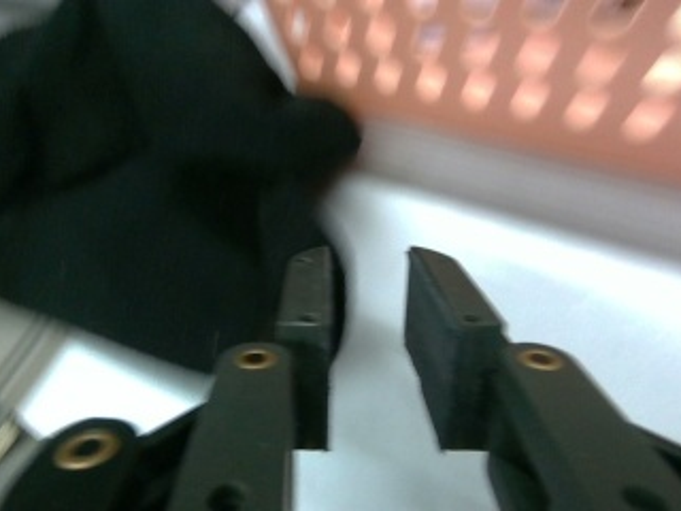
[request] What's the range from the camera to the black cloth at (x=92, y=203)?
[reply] Somewhere near 17 cm.
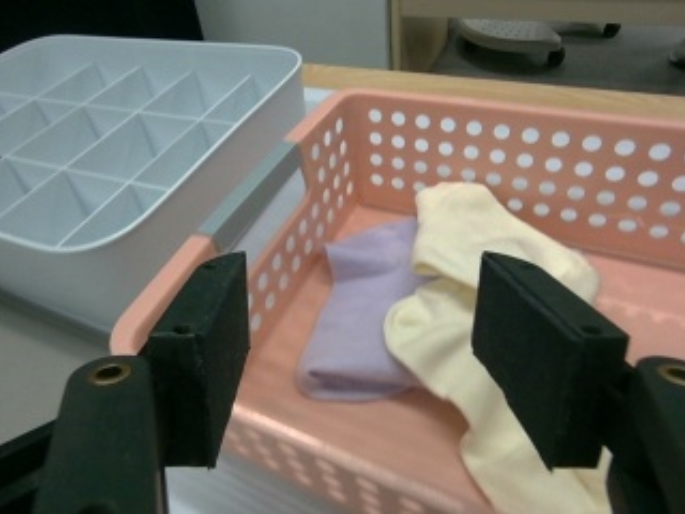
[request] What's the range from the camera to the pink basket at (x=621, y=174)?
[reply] Somewhere near 25 cm.
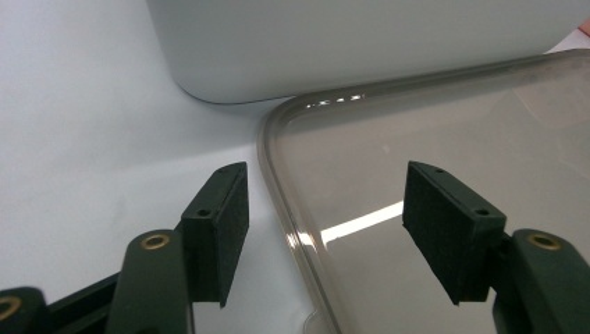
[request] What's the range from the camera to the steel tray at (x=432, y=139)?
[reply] Somewhere near 17 cm.
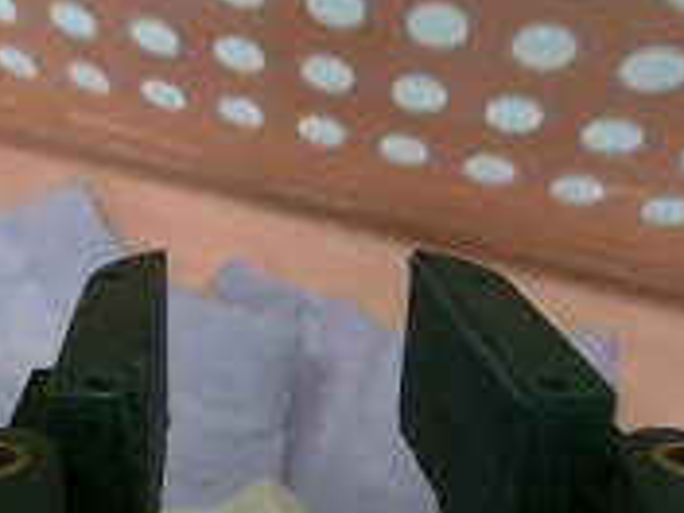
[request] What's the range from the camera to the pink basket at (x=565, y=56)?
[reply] Somewhere near 12 cm.
